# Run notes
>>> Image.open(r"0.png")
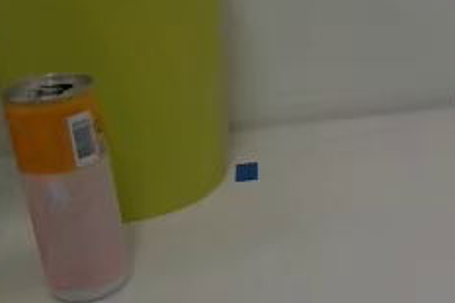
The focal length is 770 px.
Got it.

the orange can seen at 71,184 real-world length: 5.5 inches
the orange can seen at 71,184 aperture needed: 2.0 inches
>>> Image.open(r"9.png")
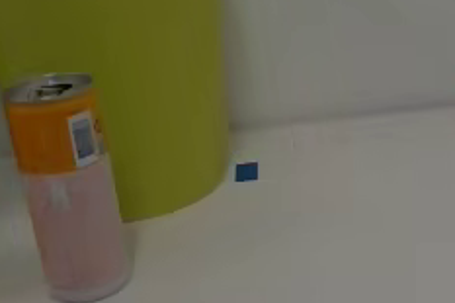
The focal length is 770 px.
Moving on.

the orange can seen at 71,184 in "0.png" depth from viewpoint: 17.4 inches
